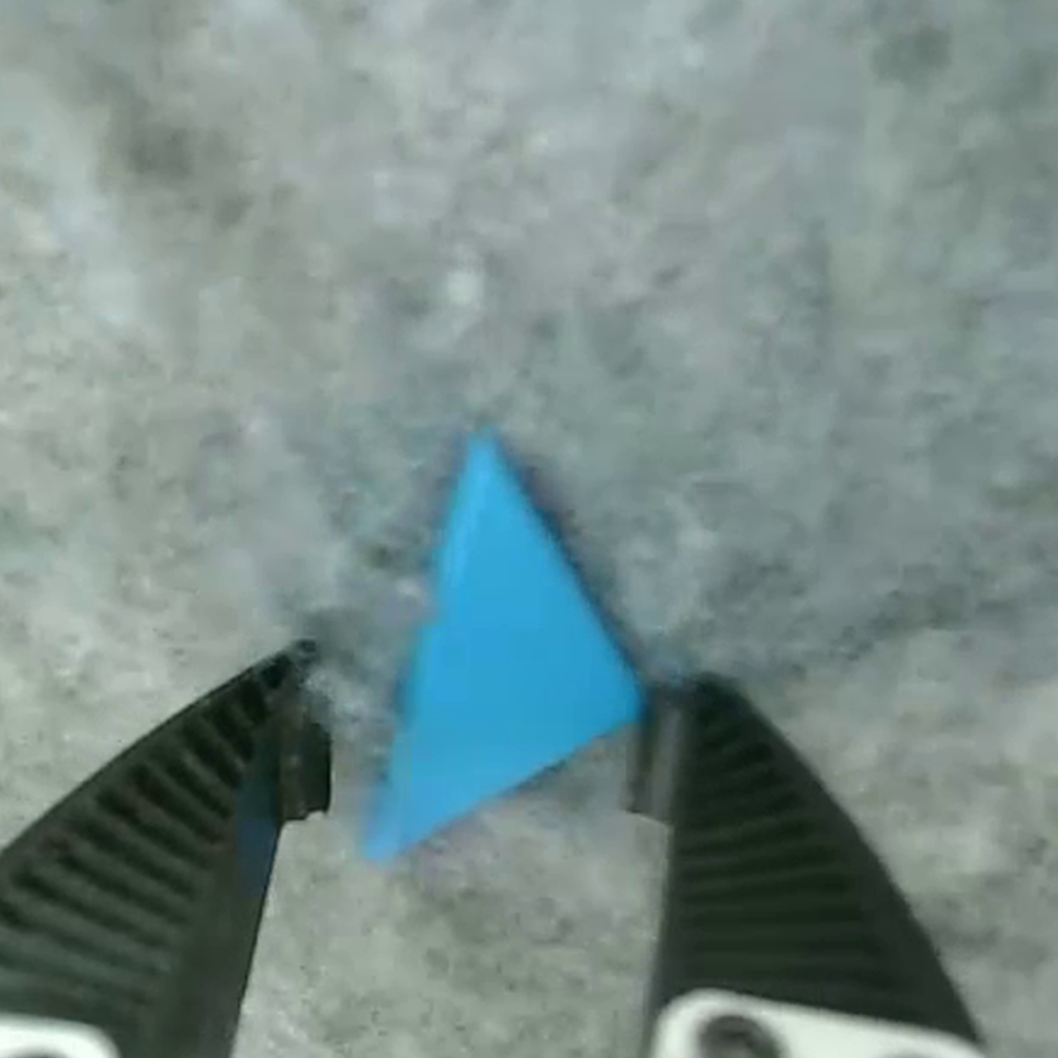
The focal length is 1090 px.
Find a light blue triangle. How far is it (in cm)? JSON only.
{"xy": [496, 646], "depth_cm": 11.2}
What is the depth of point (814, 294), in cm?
10.0
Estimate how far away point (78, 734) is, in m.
0.119
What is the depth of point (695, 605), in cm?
11.3
